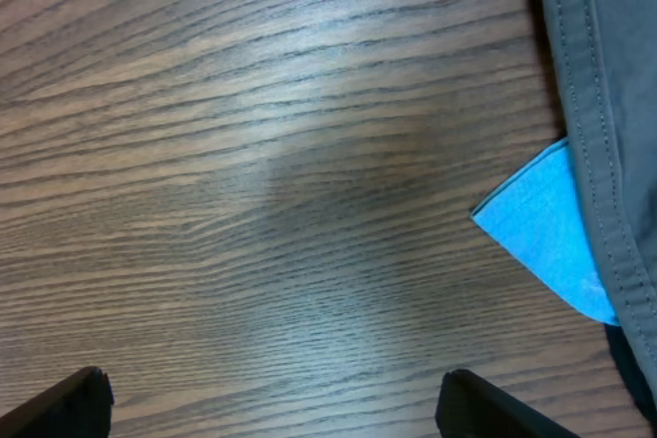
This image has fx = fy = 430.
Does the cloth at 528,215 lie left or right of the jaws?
Right.
